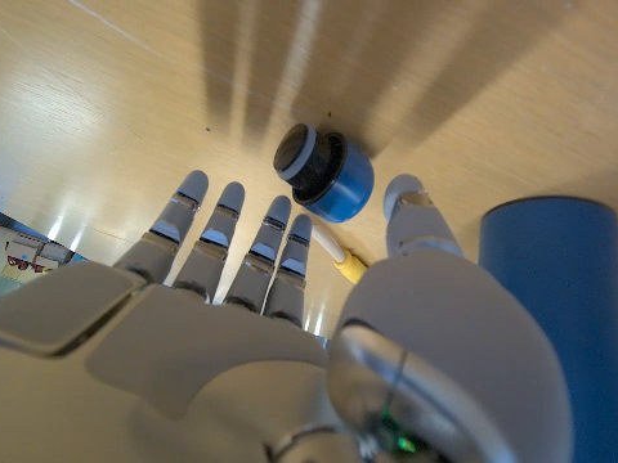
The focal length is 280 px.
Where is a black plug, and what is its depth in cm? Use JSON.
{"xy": [322, 170], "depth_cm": 14.4}
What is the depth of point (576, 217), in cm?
14.6
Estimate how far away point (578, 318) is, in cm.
13.2
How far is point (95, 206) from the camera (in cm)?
45.4
